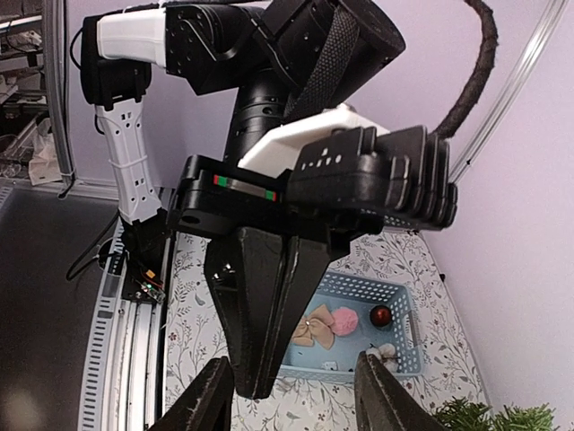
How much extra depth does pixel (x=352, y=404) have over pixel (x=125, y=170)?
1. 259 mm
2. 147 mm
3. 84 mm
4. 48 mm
3
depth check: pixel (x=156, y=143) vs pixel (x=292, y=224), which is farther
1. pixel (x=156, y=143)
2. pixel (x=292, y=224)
1
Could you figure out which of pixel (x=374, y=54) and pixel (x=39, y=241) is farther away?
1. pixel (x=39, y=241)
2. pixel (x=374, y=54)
1
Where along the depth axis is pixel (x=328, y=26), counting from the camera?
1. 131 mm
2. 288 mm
1
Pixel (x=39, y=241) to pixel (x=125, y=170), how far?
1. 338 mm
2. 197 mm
1
